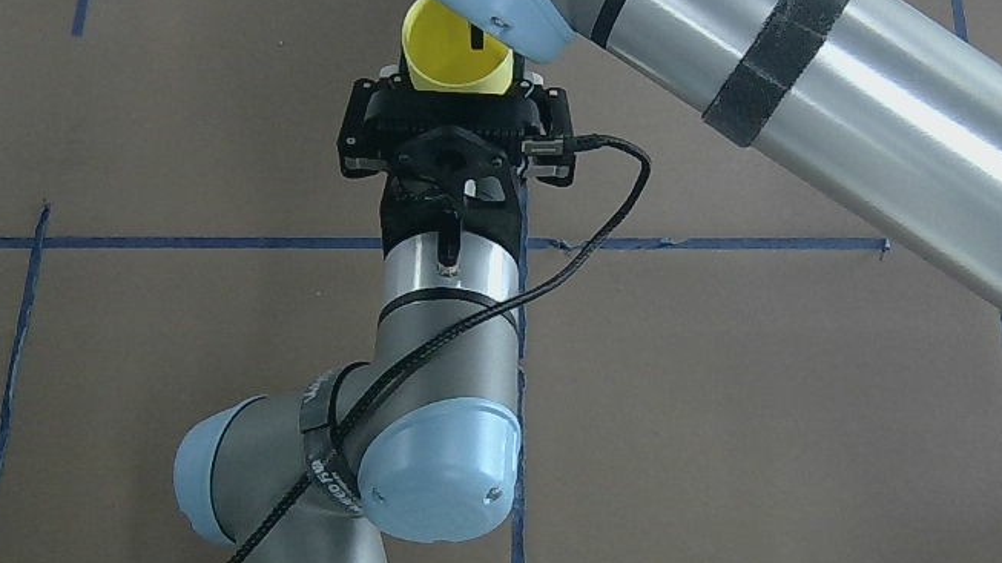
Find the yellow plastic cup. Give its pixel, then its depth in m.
(438, 51), 0.636 m
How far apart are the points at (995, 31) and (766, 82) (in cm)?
69.8
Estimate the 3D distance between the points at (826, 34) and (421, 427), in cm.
24.6
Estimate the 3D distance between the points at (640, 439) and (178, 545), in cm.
35.8
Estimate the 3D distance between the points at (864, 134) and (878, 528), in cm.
48.9
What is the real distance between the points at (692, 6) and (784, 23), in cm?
3.4
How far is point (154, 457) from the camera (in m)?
0.825
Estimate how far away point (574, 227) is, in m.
0.900
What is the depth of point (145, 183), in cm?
91.3
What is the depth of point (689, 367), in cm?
85.9
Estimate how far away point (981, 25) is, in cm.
97.6
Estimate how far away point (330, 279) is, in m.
0.888
